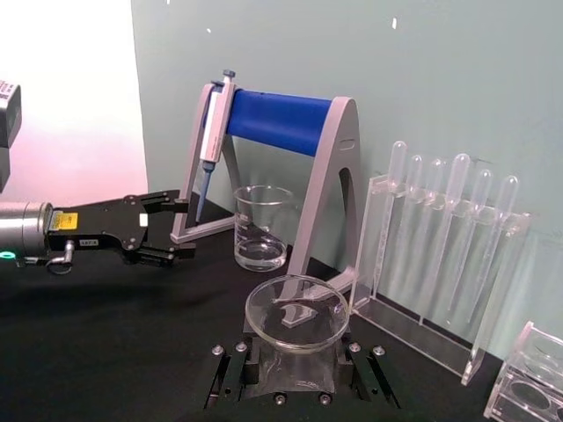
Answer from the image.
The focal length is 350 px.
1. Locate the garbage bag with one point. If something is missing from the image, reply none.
none
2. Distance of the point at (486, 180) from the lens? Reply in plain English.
I'd estimate 0.320 m.
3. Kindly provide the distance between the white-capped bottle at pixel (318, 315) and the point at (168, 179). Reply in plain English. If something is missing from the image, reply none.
none
